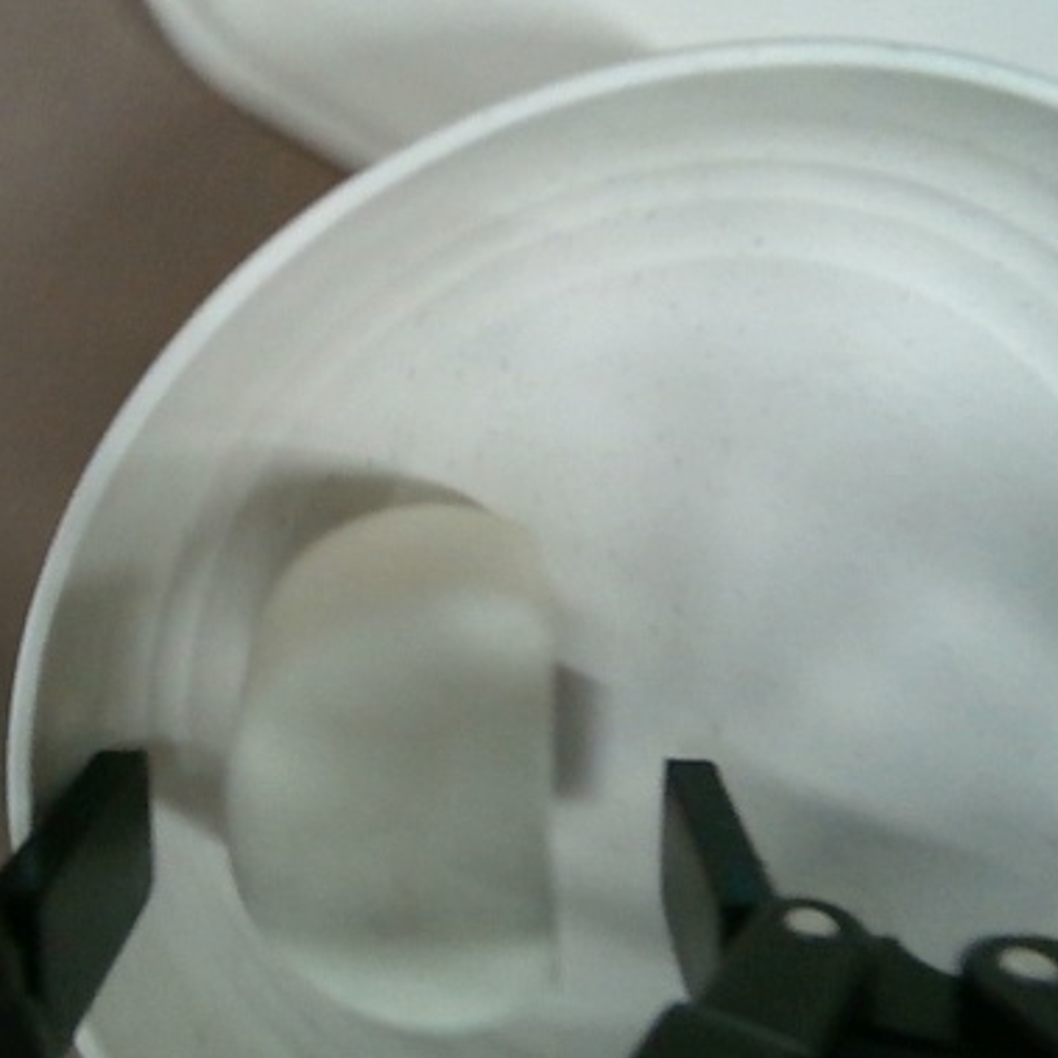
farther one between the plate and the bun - the plate
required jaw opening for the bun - 4.2 centimeters
